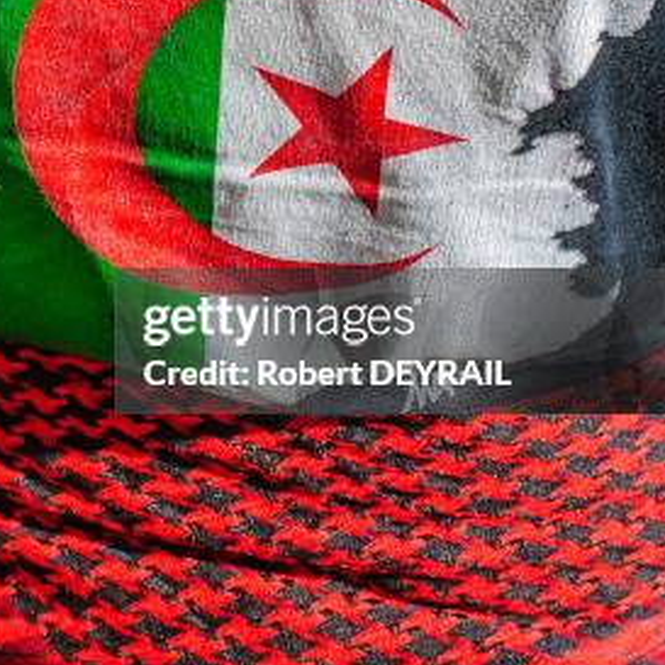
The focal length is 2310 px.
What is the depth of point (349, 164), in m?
0.683
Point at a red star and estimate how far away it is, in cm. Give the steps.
Pixel: (347, 130)
Opposite edges: (261, 76), (461, 142)
Apparent size = sqrt((461 - 261)**2 + (142 - 76)**2) = 211 px
True size ~ 6.1 cm
Depth = focal length * true size / apparent size = 2310 * 6.1 / 211 = 66.8 cm
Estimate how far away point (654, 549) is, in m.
0.732
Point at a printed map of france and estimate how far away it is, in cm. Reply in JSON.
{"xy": [274, 45], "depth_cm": 66.6}
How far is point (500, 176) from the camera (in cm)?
68.1
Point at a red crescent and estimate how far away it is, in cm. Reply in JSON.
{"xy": [113, 59], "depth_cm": 68.0}
